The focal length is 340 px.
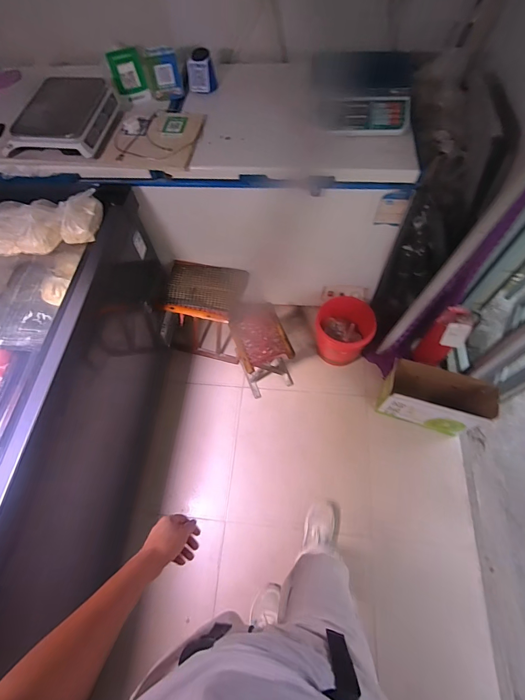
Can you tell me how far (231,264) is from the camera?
168.6 cm

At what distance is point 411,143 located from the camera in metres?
1.155

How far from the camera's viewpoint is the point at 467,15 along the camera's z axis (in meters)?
1.223

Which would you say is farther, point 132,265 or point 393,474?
point 393,474

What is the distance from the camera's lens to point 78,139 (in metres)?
1.144

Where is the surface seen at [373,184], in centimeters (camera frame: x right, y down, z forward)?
(38.6, -57.5, 117.9)

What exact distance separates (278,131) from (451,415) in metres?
1.426

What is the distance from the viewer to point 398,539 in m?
1.462

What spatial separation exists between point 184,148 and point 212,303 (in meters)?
0.591

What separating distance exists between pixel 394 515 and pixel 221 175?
1.548 m

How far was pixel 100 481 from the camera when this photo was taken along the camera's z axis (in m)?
1.573

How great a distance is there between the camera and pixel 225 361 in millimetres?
1865

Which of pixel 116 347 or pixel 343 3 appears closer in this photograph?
pixel 343 3

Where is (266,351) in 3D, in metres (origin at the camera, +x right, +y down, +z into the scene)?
(0.018, 0.006, 1.528)

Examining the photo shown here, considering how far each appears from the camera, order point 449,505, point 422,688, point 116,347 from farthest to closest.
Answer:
point 116,347 > point 449,505 > point 422,688

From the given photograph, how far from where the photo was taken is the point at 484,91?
1271 millimetres

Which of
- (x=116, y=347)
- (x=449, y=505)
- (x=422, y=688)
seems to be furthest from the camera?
(x=116, y=347)

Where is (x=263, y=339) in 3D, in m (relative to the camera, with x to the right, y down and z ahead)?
(0.006, -0.049, 1.564)

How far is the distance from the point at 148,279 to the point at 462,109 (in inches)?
57.18

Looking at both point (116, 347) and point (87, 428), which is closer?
point (87, 428)

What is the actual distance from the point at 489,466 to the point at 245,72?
2077mm

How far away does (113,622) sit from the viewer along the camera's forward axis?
0.473m

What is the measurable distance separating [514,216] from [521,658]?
173.2 cm
